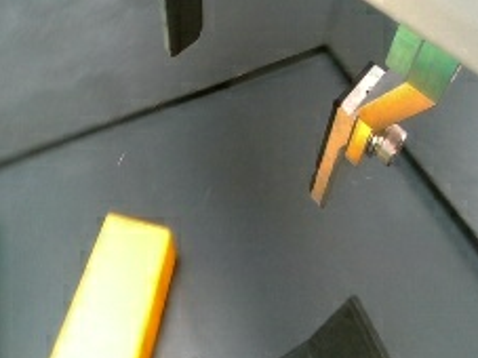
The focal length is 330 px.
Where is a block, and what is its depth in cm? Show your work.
Position in the image: (110, 329)
Opposite edges: (65, 320), (152, 353)
Apparent span = √((152 - 65)² + (353 - 320)²) = 93 px
True span ≈ 5.5 cm
Distance from the camera = focal length × true span / apparent span = 330 × 5.5 / 93 = 19.5 cm
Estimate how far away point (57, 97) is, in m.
0.305
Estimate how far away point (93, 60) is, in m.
0.309
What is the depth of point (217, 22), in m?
0.335
